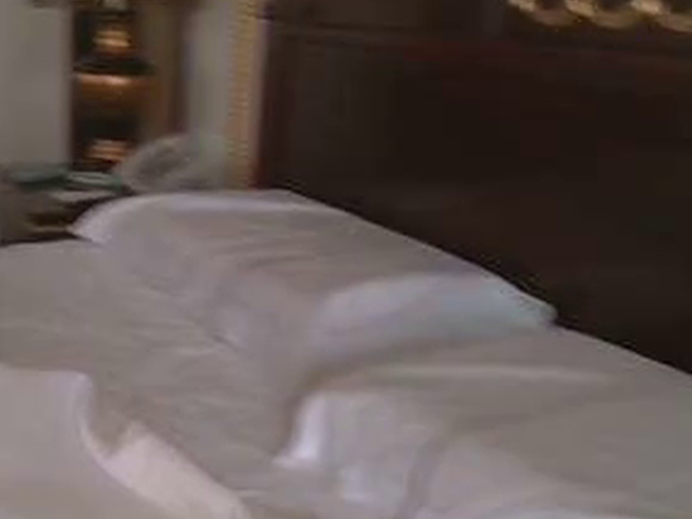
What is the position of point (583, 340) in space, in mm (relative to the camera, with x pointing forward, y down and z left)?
(1163, 98, -273)

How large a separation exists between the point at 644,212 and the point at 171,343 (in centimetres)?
63.5

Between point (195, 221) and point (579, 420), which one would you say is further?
point (195, 221)

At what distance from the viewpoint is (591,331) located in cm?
132.6

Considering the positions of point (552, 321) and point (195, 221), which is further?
point (195, 221)

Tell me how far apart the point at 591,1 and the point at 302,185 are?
800 mm

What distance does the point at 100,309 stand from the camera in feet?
4.724

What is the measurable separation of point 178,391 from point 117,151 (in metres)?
1.386

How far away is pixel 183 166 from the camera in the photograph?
7.098 feet

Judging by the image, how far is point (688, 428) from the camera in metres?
0.925

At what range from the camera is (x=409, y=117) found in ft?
5.384

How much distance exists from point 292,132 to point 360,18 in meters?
0.318

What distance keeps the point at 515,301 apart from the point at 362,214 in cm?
46.9

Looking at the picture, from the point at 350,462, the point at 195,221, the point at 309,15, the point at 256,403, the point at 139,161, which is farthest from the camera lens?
the point at 139,161

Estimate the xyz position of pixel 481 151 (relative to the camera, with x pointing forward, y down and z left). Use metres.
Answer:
(1.489, -0.157, -0.196)

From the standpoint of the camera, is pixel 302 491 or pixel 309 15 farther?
pixel 309 15

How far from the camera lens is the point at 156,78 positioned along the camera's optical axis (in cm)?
243.0

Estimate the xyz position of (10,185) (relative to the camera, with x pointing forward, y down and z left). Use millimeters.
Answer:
(2167, -176, 784)

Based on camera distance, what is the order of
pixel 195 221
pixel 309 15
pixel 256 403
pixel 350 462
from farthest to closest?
1. pixel 309 15
2. pixel 195 221
3. pixel 256 403
4. pixel 350 462

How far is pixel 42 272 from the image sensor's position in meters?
1.594

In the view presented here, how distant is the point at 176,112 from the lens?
8.521 ft

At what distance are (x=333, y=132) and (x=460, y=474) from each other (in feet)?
3.587

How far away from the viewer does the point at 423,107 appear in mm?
1606
